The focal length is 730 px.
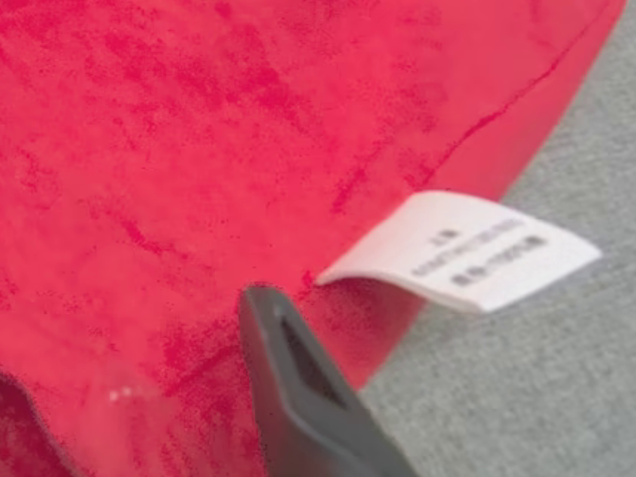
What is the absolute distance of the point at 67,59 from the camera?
12.3 cm

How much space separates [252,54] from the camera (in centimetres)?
13.8

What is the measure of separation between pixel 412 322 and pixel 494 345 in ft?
0.053

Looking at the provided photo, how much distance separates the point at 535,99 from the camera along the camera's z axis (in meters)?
0.165

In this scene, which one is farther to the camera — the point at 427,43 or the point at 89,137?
the point at 427,43

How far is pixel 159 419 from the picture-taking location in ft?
0.315

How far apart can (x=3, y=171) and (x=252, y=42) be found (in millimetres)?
54

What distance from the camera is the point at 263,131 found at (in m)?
0.135

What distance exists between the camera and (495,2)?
0.579 ft

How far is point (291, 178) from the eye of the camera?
13.4cm

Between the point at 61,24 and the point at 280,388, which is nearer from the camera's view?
the point at 280,388

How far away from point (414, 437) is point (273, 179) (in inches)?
1.93

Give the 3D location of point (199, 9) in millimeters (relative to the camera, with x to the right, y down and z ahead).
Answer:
(-22, -43, 137)

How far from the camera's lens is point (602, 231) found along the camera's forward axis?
0.537 feet

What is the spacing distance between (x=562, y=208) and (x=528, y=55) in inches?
1.37

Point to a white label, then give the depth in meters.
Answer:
(463, 252), 0.108 meters

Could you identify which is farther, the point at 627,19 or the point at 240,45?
the point at 627,19

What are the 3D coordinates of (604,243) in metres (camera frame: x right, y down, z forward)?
(0.055, 0.001, 0.162)
